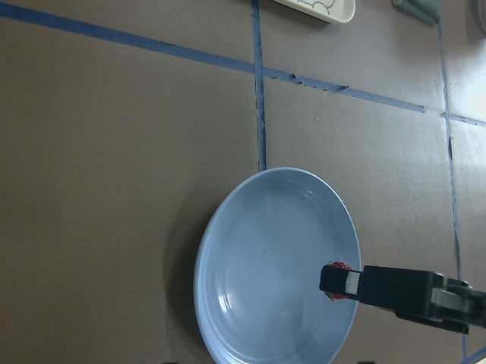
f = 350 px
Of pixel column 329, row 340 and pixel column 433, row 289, pixel column 329, row 340 is lower.
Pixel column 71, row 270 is 0 mm above the tabletop.
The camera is 272 mm above the tabletop.
